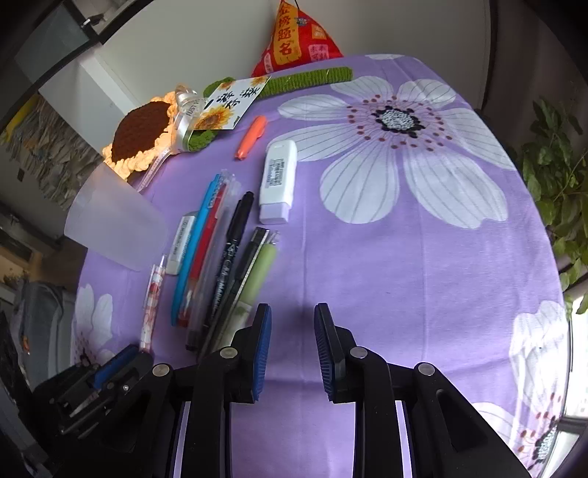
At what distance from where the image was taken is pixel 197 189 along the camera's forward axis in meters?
0.219

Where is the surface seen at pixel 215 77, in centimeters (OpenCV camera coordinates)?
(-20.6, -46.7, 45.1)

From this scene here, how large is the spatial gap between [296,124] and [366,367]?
229 millimetres

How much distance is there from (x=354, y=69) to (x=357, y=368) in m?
0.358

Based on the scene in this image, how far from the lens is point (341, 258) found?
0.144 m

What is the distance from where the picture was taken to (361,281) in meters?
0.134

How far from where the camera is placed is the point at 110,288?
0.688 ft

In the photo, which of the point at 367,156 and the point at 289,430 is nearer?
the point at 289,430

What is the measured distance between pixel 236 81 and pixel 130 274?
29.0cm

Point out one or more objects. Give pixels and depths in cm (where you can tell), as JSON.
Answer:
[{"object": "plant", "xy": [555, 177]}, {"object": "orange cap", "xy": [251, 137], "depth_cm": 21.5}, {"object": "white correction-tape case", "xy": [278, 182], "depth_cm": 16.5}, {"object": "card", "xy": [230, 105], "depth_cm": 23.3}, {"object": "green pen", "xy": [257, 272], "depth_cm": 15.1}, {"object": "cup", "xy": [114, 224], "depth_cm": 14.7}]

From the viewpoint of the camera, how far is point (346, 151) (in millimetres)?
180

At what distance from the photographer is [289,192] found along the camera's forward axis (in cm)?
16.4

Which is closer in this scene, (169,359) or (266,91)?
(169,359)

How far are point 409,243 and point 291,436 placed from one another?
5.65 inches

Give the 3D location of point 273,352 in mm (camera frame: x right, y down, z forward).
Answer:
(-11, 63, 131)

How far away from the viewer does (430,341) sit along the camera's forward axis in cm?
10.5

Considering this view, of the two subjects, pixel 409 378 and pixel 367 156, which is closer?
pixel 409 378

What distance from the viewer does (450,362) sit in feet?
0.312
